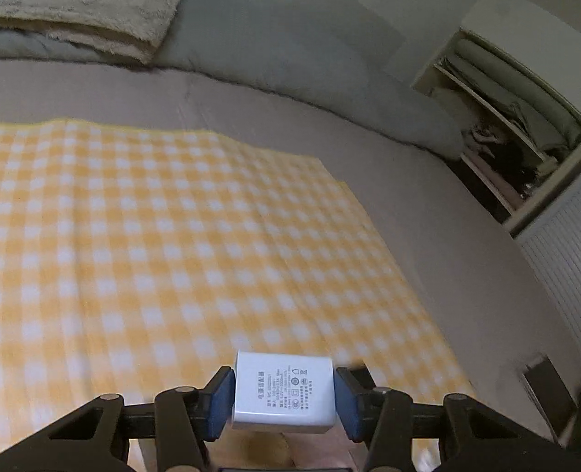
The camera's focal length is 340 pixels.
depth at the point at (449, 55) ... 138.8 cm.
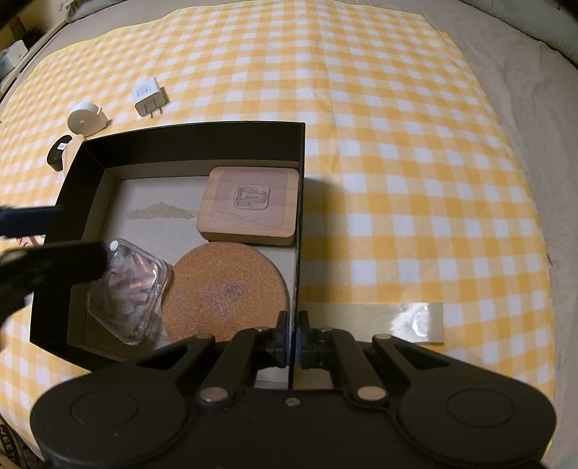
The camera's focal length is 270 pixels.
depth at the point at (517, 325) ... 18.6 cm.
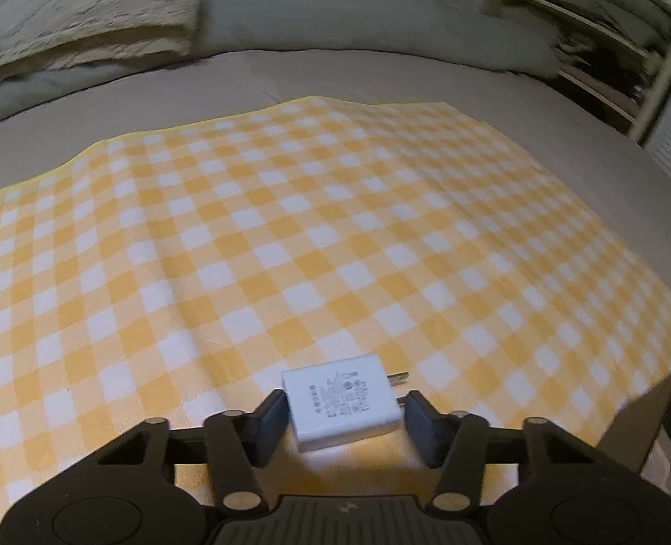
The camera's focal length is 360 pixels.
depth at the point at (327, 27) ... 64.8 cm.
